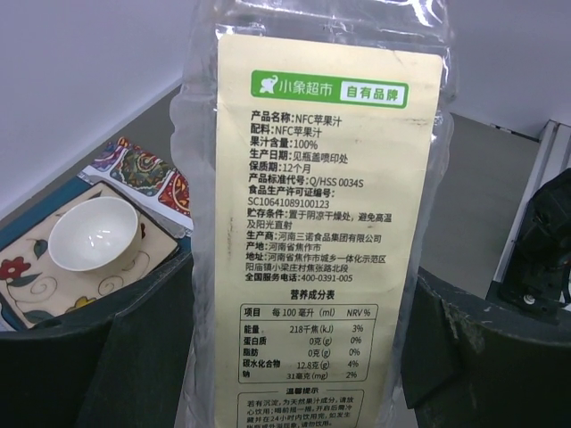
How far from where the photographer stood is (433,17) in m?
0.078

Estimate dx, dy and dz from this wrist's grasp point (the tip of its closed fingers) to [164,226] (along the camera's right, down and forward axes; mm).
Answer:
(-199, 0, 400)

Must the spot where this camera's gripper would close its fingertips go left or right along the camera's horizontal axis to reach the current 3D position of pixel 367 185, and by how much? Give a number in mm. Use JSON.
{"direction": "right", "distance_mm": 17}

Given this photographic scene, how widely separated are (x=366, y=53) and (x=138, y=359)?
0.306 feet

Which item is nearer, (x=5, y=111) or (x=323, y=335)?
(x=323, y=335)

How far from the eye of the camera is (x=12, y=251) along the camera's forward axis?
0.515 m

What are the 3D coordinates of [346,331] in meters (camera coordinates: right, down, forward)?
(0.016, 0.032, 0.095)

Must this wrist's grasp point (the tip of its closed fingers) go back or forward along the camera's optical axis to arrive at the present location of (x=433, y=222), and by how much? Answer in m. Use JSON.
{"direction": "forward", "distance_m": 0.396}

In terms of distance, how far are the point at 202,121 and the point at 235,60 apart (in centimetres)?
1.5

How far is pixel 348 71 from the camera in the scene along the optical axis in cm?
7.5

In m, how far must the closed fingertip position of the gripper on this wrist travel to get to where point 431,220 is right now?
0.456

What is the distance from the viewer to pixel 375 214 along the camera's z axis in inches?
3.37

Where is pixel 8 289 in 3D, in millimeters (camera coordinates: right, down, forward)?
(-389, 103, 476)

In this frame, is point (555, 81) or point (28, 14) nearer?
point (28, 14)

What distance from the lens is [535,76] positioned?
624mm

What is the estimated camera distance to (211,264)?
3.43 inches

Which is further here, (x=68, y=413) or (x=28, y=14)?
(x=28, y=14)

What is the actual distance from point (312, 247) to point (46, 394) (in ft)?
0.196

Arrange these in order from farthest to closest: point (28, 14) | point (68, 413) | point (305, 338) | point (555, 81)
1. point (555, 81)
2. point (28, 14)
3. point (305, 338)
4. point (68, 413)

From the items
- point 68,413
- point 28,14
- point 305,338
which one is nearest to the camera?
point 68,413

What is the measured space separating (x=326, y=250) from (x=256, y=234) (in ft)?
0.058

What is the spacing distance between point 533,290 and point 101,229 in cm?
60.4

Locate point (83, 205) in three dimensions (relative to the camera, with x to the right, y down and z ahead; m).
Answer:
(-0.293, -0.013, 0.489)

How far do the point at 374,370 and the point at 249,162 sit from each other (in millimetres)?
69

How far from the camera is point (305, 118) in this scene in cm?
7.7

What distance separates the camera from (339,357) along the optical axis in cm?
9.8

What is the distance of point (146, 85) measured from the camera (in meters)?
0.737
